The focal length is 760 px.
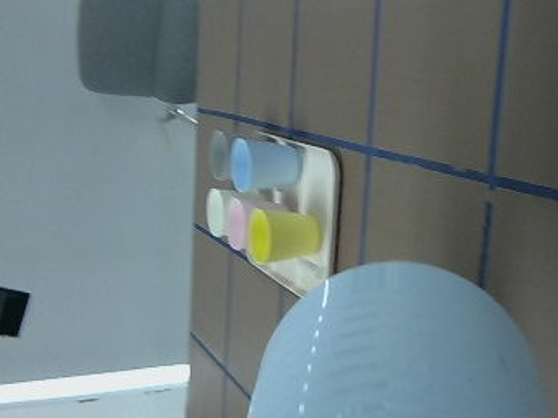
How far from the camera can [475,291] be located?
0.544 ft

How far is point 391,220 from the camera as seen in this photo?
0.89m

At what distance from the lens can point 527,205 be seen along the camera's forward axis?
0.67 m

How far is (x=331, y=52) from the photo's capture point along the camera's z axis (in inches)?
40.59

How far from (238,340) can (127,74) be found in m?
1.46

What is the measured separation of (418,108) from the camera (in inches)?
32.90

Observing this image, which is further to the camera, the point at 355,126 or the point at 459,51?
the point at 355,126

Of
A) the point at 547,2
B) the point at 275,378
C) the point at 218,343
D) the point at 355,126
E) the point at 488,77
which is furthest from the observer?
the point at 218,343

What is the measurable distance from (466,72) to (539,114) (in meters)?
0.12

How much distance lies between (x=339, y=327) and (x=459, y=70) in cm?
66.0

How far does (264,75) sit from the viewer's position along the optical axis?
1249 mm

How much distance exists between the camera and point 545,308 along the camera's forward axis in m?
0.65

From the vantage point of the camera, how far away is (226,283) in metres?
1.44

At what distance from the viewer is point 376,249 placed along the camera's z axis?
3.039 ft

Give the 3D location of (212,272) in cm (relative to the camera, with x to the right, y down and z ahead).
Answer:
(-13.1, 12.6, 151.9)

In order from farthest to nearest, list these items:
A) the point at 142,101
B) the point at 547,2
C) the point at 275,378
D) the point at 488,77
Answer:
the point at 142,101
the point at 488,77
the point at 547,2
the point at 275,378

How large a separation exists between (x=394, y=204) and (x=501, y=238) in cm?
19.7

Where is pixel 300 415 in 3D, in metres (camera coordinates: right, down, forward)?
(0.004, 0.035, 0.128)

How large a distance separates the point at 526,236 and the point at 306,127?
491 mm

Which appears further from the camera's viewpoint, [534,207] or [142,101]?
[142,101]

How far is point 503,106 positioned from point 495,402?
2.028ft

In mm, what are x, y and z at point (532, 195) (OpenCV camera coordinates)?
(229, -12, 667)
